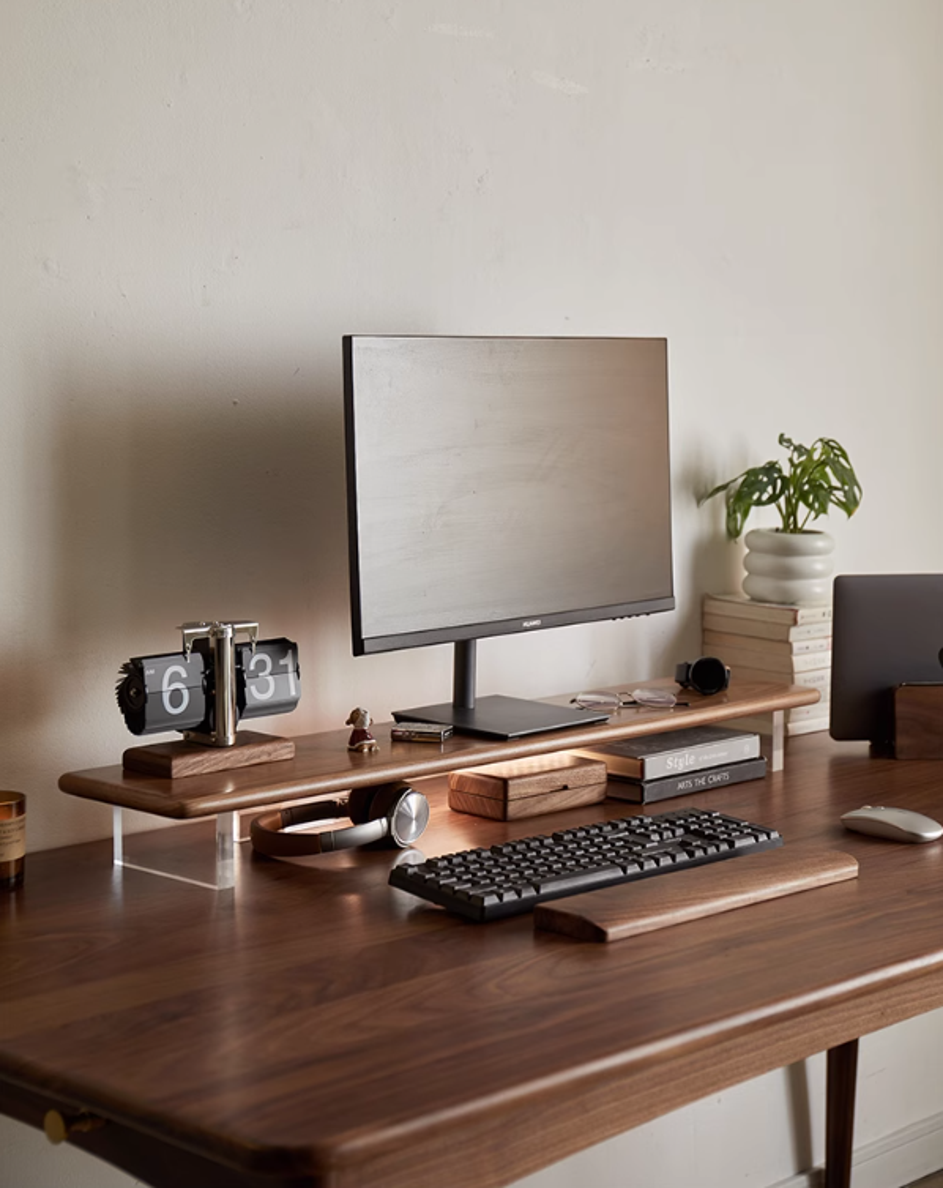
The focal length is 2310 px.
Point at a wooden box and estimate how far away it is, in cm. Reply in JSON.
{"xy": [527, 786], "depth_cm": 257.4}
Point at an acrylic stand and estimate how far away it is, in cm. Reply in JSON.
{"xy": [208, 868], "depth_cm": 236.2}
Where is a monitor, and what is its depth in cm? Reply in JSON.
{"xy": [502, 499], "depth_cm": 259.8}
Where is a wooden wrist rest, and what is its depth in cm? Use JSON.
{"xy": [691, 895], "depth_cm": 221.2}
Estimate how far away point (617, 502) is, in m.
2.743
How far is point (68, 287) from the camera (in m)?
2.415
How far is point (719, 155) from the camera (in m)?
3.116
